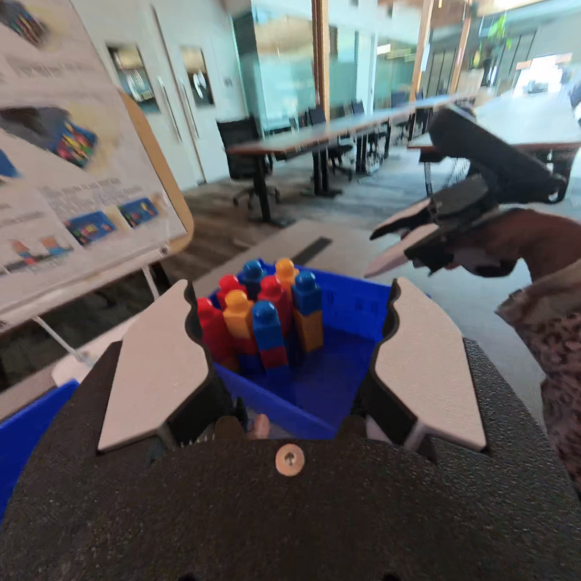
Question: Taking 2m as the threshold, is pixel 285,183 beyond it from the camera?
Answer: yes

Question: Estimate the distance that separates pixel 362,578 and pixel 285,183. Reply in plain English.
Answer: The distance from pixel 362,578 to pixel 285,183 is 4.40m.

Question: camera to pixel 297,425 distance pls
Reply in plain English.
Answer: The depth of pixel 297,425 is 0.23m.

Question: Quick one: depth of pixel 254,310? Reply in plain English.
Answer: Along the camera's viewing axis, pixel 254,310 is 0.28m out.

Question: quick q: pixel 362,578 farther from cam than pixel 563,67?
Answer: no

